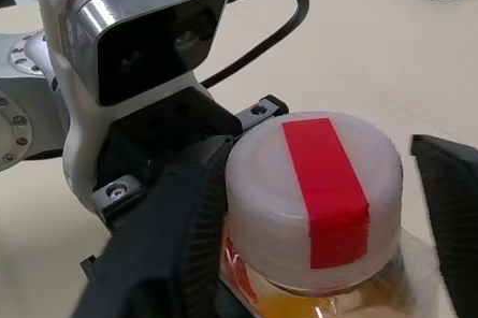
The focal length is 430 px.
- distance from camera to the red vertical label strip near (335, 200): 8 centimetres
- the red-and-white cap depth (from camera): 9 centimetres
- est. length of the red vertical label strip near (335, 200): 3 centimetres
